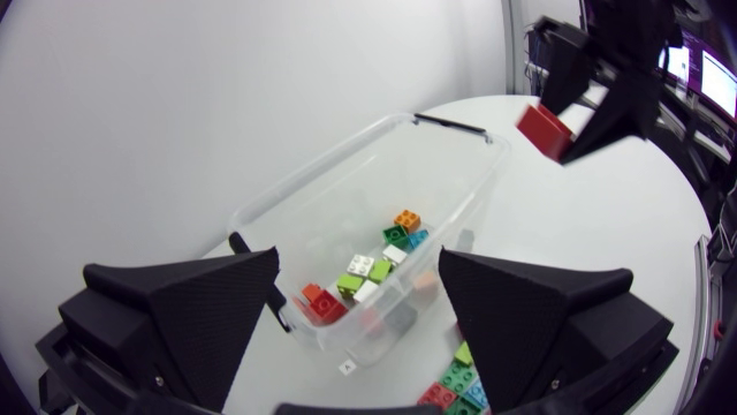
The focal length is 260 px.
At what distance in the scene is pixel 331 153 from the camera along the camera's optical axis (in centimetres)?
31.7

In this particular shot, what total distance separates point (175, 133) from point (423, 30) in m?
0.752

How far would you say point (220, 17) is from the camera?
35.9cm

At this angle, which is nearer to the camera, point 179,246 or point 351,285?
point 351,285

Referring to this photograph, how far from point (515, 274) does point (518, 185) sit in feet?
1.559

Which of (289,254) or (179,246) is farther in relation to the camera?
(179,246)

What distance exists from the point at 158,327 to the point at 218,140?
48.7 cm

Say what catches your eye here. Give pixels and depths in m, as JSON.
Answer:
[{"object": "container", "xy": [323, 166], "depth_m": 0.314}]

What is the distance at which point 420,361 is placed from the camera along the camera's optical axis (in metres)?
0.251

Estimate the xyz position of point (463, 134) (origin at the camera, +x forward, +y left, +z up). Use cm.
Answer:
(29.6, -12.9, 6.5)

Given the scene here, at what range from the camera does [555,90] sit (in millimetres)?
131

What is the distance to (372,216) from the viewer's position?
1.282 ft

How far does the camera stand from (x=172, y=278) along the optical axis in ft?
0.150

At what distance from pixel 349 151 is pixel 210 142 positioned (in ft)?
0.964

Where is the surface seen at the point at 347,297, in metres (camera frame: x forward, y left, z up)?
(0.334, 0.014, -0.150)

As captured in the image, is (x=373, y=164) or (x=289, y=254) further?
(x=373, y=164)

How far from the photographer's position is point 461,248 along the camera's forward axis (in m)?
0.279

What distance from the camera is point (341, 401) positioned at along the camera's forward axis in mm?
227
